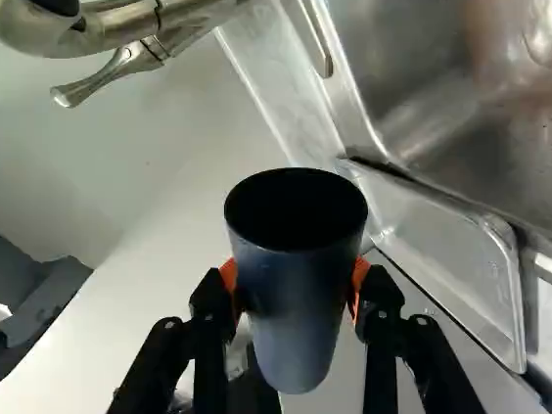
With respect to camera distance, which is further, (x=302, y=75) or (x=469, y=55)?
(x=302, y=75)

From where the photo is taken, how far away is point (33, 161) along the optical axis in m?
0.385

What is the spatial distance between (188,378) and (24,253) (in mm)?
476

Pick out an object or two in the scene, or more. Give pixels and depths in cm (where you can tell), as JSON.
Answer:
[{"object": "sink", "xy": [460, 78], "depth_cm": 25.7}, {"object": "tray", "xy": [454, 265], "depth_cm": 28.7}, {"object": "cup", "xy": [296, 313]}]

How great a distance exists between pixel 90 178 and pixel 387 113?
1.522 feet

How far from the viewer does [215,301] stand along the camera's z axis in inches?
5.04

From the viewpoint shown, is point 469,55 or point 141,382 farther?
point 469,55

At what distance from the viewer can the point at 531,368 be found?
0.770 ft

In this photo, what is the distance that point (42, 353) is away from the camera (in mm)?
515

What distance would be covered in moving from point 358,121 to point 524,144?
0.174 meters

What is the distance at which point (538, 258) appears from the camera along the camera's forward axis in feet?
0.508

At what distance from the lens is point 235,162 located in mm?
440

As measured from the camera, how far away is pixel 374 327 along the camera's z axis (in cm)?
11.3

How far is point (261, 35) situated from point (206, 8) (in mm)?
130

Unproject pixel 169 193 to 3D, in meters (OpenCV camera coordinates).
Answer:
(-0.191, -0.024, 0.441)

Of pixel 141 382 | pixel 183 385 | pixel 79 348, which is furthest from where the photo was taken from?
pixel 183 385

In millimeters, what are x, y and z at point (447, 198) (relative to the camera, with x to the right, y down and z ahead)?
(150, -8, 193)

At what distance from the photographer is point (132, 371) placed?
10.0 centimetres
